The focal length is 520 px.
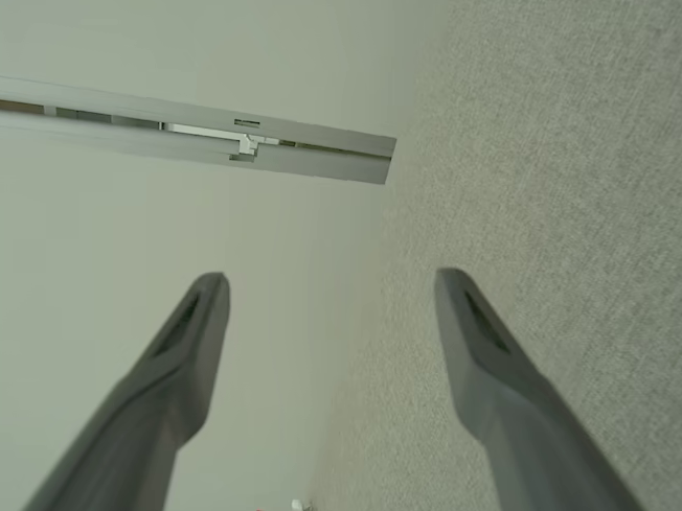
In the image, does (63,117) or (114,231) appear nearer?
(63,117)

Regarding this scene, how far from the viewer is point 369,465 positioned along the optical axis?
1.288ft

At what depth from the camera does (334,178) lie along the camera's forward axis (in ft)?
2.529

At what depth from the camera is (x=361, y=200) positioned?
0.797m

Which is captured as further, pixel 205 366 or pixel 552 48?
pixel 552 48

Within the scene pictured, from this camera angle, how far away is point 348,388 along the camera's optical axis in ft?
1.582

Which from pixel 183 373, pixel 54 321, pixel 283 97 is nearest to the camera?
pixel 183 373

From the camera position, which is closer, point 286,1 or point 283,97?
point 286,1

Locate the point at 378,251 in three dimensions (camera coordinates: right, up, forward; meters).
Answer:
(0.031, 0.003, 0.435)

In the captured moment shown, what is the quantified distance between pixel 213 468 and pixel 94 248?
1.867 feet

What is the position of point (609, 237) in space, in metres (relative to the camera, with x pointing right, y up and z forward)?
(0.093, 0.006, 0.185)

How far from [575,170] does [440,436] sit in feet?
0.520

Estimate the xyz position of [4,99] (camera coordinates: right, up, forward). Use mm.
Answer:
(-424, 197, 621)

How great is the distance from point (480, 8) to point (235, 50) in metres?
0.432

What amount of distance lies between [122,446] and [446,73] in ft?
1.040

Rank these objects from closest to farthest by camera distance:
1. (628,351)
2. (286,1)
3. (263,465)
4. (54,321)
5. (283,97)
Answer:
(628,351)
(286,1)
(283,97)
(54,321)
(263,465)

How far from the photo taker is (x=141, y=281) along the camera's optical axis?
79.6 centimetres

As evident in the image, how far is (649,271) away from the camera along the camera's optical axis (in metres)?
0.168

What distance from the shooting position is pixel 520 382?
3.15 inches

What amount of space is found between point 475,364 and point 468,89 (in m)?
0.246

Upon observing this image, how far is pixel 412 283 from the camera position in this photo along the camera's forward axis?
343mm

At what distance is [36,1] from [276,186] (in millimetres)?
377

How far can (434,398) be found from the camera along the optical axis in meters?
0.295
